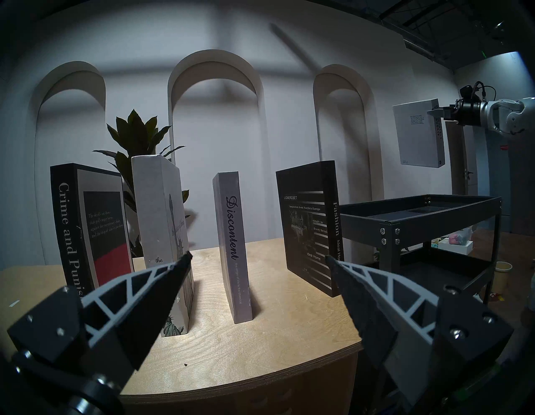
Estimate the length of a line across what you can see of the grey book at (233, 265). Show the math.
Real size ≈ 23.8 cm
Edges: (224, 172), (239, 322)
Size in pixels = √((239 − 224)² + (322 − 172)²) = 151 px
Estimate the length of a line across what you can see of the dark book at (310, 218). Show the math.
Real size ≈ 24.6 cm
Edges: (304, 165), (318, 288)
Size in pixels = √((318 − 304)² + (288 − 165)²) = 124 px
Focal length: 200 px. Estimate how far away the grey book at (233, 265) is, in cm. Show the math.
Distance from the camera = focal length × real size ÷ size in pixels = 200 × 23.8 ÷ 151 = 31.5 cm
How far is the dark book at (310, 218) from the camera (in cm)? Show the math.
Distance from the camera = focal length × real size ÷ size in pixels = 200 × 24.6 ÷ 124 = 39.7 cm
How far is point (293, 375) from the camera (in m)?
0.220
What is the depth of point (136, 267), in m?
0.599
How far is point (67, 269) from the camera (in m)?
0.234
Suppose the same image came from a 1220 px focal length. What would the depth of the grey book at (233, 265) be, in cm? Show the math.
Distance from the camera = focal length × real size ÷ size in pixels = 1220 × 23.8 ÷ 151 = 192.3 cm
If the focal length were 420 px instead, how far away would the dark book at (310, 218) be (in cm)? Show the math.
Distance from the camera = focal length × real size ÷ size in pixels = 420 × 24.6 ÷ 124 = 83.3 cm
